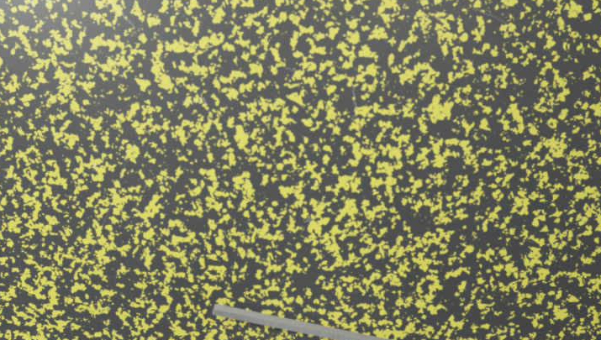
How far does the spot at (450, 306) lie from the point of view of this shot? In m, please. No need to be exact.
0.14 meters.
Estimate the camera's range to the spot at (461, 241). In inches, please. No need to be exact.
5 inches.
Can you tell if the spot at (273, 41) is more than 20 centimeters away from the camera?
No.
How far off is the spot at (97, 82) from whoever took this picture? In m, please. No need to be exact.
0.12 meters.
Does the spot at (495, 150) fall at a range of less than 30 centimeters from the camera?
Yes.
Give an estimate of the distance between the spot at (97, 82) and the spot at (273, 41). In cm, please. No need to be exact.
6 centimeters.
